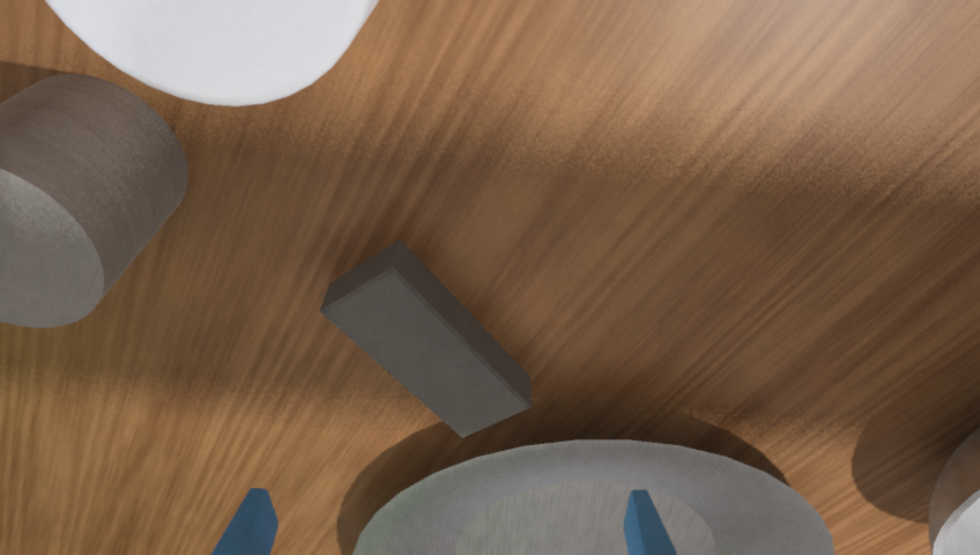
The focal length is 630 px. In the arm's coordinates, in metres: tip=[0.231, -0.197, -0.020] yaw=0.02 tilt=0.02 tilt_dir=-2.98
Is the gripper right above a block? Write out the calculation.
Block: at (427, 340)
Going straight down, the gripper lands at: (468, 291)
Offset right in the image ~ -0.011 m
Offset up in the image ~ -0.006 m
Image right, in the arm's axes = (cos(yaw), sin(yaw)) = (cos(0.02), sin(0.02)) = (1.000, 0.020)
Image up, in the arm's axes = (-sin(yaw), cos(yaw)) = (-0.020, 1.000)
Move = offset right * image right + offset up * image up = -0.011 * (1.000, 0.020) + (-0.006) * (-0.020, 1.000) = (-0.011, -0.006) m
Goal = tip + move = (0.231, -0.197) + (-0.011, -0.006) = (0.220, -0.203) m
Distance to move = sqrt((-0.011)**2 + (-0.006)**2) = 0.013 m
Lined up (within 0.02 m)? 0.013 < 0.02, so yes
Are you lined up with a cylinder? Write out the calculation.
Cylinder: at (79, 194)
Going straight down, the gripper lands at: (468, 291)
Offset right in the image ~ -0.076 m
Offset up in the image ~ 0.055 m
Image right, in the arm's axes = (cos(yaw), sin(yaw)) = (cos(0.02), sin(0.02)) = (1.000, 0.020)
Image up, in the arm's axes = (-sin(yaw), cos(yaw)) = (-0.020, 1.000)
Move = offset right * image right + offset up * image up = -0.076 * (1.000, 0.020) + 0.055 * (-0.020, 1.000) = (-0.077, 0.053) m
Goal = tip + move = (0.231, -0.197) + (-0.077, 0.053) = (0.154, -0.144) m
Distance to move = sqrt((-0.077)**2 + 0.053**2) = 0.093 m
Lined up (within 0.02 m)? 0.093 >= 0.02, so no
